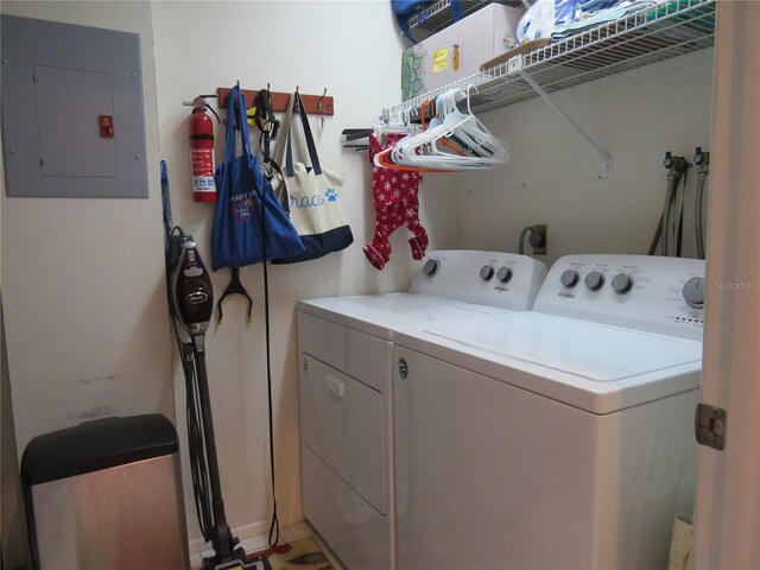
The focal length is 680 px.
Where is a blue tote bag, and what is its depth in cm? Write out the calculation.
Pixel: (247, 204)
Opposite edges: (230, 90), (254, 261)
Size in pixels = sqrt((254 - 230)^2 + (261 - 90)^2) = 173 px
Physical size: about 55.9 cm
Depth = focal length * physical size / size in pixels = 680 * 55.9 / 173 = 219.7 cm
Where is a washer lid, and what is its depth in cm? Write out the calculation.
Pixel: (571, 346)
Opposite edges: (424, 329), (700, 360)
Size in pixels = sqrt((700 - 424)^2 + (360 - 329)^2) = 278 px
Physical size: about 65.3 cm
Depth = focal length * physical size / size in pixels = 680 * 65.3 / 278 = 159.7 cm
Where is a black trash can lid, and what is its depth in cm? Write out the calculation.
Pixel: (96, 447)
Opposite edges: (21, 463), (175, 430)
Size in pixels = sqrt((175 - 21)^2 + (463 - 430)^2) = 157 px
Physical size: about 42.6 cm
Depth = focal length * physical size / size in pixels = 680 * 42.6 / 157 = 184.5 cm
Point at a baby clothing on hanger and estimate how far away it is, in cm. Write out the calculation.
Pixel: (393, 206)
Opposite edges: (384, 266), (388, 133)
Size in pixels = sqrt((388 - 384)^2 + (266 - 133)^2) = 133 px
Physical size: about 48.8 cm
Depth = focal length * physical size / size in pixels = 680 * 48.8 / 133 = 249.5 cm
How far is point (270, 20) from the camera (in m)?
2.316
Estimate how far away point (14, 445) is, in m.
2.010
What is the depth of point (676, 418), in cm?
138.4
